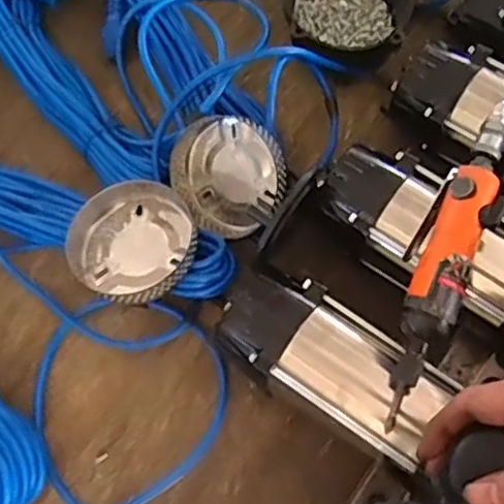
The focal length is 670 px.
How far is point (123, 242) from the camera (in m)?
0.566
